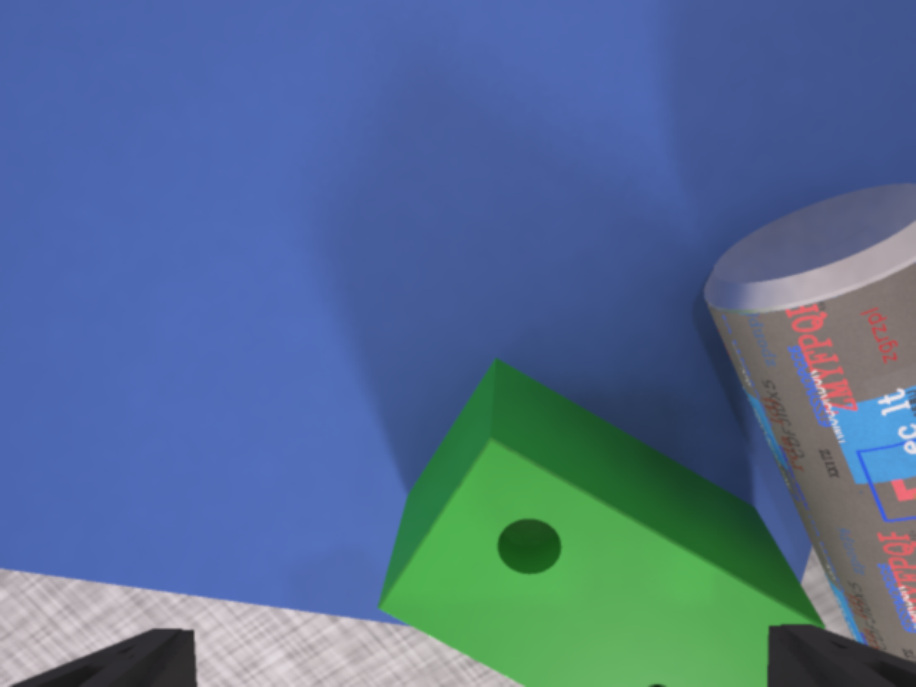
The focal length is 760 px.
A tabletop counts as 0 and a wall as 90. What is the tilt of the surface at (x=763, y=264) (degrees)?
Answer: 90
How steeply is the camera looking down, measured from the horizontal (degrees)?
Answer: 72
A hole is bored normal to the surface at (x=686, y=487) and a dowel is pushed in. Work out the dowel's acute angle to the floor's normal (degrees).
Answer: 90
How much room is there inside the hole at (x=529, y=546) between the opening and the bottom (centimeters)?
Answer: 1
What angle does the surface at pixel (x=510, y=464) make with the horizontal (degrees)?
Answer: 0
